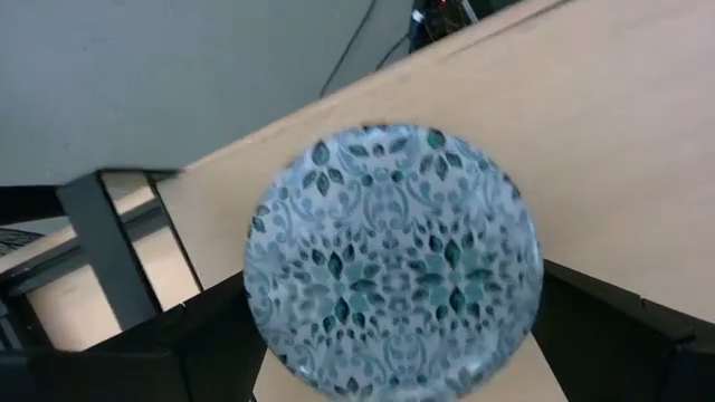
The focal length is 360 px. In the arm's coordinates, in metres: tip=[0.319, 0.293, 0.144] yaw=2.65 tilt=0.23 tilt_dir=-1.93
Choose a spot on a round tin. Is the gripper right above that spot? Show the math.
Round tin: pixel (398, 262)
Going straight down, the gripper lands at: (394, 267)
Gap right in the picture ≈ -0.001 m
Gap up in the picture ≈ 0.011 m
Picture right, in the arm's axes = (cos(yaw), sin(yaw)) = (cos(2.65), sin(2.65)) = (-0.882, 0.472)
Picture up, in the arm's axes = (-sin(yaw), cos(yaw)) = (-0.472, -0.882)
Move = gap right * picture right + gap up * picture up = -0.001 * (-0.882, 0.472) + 0.011 * (-0.472, -0.882) = (-0.004, -0.010) m
Goal = tip + move = (0.319, 0.293) + (-0.004, -0.010) = (0.315, 0.283) m
Distance to move = sqrt((-0.004)^2 + (-0.010)^2) = 0.011 m
Lined up (within 0.02 m)? 0.011 < 0.02, so yes
